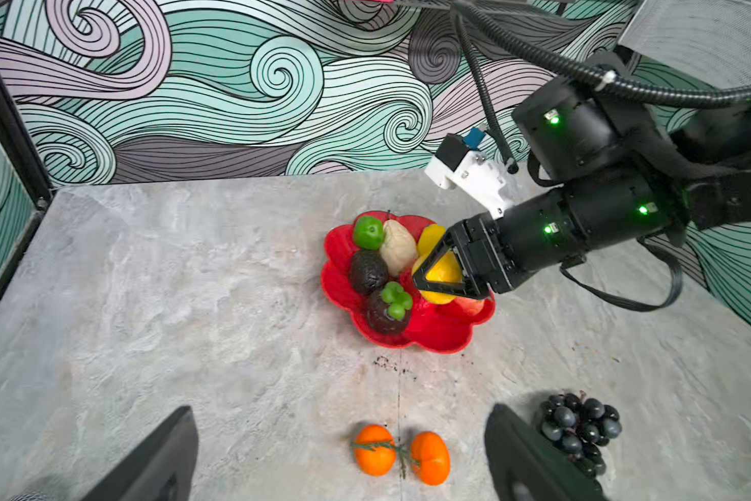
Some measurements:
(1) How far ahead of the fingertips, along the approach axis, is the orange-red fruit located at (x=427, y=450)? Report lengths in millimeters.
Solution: 149 millimeters
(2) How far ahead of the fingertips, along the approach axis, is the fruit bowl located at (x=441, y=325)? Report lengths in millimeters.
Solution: 310 millimeters
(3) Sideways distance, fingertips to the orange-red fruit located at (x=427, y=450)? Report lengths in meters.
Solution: right 0.090 meters
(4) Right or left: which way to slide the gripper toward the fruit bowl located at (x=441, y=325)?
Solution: right
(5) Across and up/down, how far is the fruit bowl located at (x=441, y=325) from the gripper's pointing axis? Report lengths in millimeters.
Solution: right 147 millimeters, then down 251 millimeters
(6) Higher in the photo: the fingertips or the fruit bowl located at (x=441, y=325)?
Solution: the fruit bowl located at (x=441, y=325)
